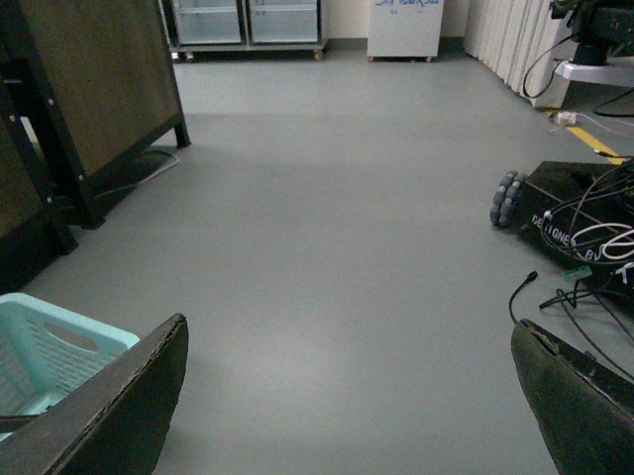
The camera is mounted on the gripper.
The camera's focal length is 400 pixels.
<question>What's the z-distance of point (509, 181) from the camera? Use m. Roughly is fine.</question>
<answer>around 1.03 metres</answer>
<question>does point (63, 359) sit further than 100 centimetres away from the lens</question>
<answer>no</answer>
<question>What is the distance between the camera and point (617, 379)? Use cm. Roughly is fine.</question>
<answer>around 8 centimetres</answer>
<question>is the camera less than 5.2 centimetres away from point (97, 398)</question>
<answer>no</answer>
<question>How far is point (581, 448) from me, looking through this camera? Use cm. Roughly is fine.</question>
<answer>around 8 centimetres</answer>
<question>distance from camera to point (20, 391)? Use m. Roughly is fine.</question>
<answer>around 0.63 metres</answer>
